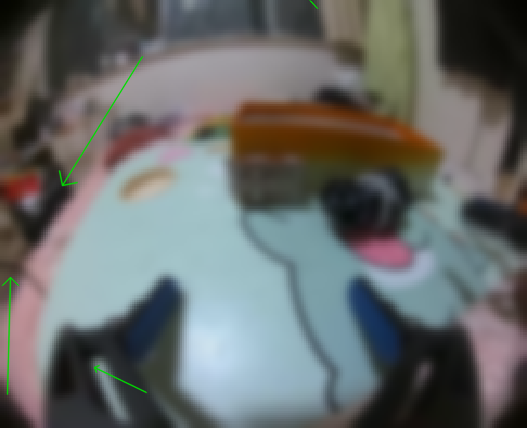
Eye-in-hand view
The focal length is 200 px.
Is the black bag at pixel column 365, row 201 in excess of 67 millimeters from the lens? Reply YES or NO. YES.
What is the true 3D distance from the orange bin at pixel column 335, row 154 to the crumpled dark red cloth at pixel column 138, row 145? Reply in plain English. Somewhere around 871 millimeters.
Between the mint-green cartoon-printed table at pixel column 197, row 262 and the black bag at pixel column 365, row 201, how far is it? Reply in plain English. I get 130 millimeters.
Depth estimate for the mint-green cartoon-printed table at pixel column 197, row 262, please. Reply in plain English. About 136 millimeters.
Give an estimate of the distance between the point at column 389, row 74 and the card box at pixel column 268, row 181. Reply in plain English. Roughly 1244 millimeters in a straight line.
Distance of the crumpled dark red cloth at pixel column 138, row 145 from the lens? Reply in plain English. Depth: 727 millimeters.
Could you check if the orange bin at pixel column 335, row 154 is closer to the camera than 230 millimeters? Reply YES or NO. YES.
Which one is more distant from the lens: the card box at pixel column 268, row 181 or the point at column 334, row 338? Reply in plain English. The card box at pixel column 268, row 181 is the farther one.
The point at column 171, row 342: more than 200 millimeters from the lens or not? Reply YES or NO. NO.
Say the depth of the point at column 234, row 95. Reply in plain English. About 1204 millimeters from the camera.
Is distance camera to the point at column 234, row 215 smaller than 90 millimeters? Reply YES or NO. NO.
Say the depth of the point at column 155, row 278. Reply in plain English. Close to 125 millimeters.
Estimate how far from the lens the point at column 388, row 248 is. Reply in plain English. The point at column 388, row 248 sits about 143 millimeters away.
